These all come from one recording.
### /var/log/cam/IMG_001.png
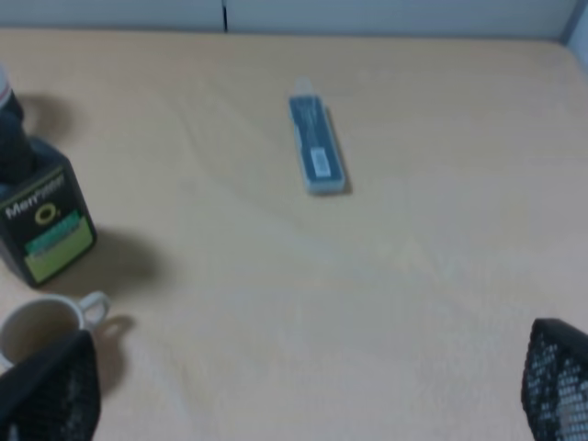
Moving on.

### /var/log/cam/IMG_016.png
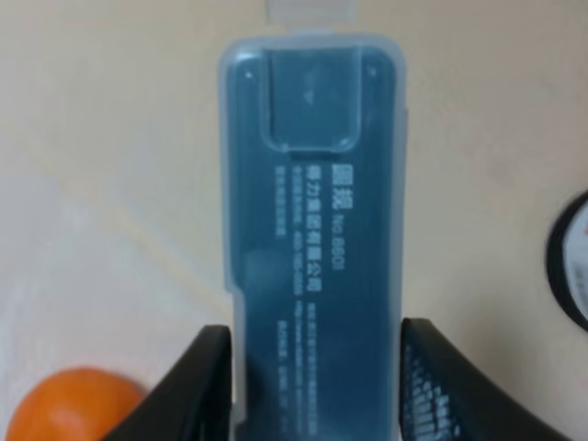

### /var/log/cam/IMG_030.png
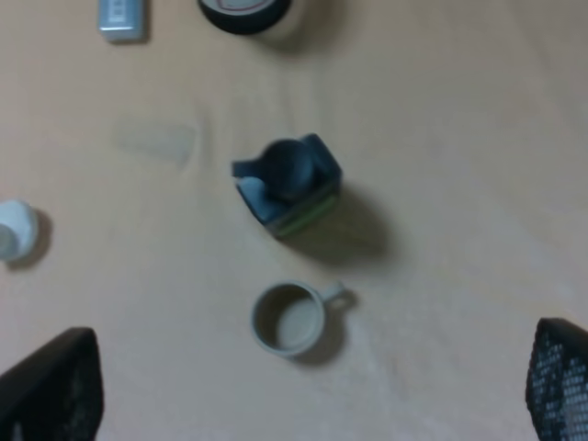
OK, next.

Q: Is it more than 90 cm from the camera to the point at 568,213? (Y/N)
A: N
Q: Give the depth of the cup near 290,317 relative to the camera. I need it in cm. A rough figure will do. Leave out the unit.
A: 43
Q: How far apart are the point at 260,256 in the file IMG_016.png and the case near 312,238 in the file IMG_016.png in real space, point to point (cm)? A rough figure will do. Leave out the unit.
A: 1
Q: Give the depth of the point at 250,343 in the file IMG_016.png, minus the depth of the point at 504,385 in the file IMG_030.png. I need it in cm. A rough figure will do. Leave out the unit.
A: -32
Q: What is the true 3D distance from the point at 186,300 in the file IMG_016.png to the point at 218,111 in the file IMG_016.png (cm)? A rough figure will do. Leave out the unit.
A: 11
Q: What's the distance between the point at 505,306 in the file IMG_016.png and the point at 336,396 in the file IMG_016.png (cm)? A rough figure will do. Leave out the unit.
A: 20
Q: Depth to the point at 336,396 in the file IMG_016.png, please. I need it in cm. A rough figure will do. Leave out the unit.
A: 11
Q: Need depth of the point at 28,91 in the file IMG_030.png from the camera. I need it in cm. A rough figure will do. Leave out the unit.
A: 47
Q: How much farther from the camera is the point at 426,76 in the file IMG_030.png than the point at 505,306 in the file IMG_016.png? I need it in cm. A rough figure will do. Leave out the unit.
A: 17
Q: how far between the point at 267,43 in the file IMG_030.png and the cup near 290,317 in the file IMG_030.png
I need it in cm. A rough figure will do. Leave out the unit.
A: 23
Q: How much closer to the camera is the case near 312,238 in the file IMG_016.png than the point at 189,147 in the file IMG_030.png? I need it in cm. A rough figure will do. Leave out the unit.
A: 35
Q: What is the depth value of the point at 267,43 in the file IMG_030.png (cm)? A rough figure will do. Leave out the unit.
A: 46
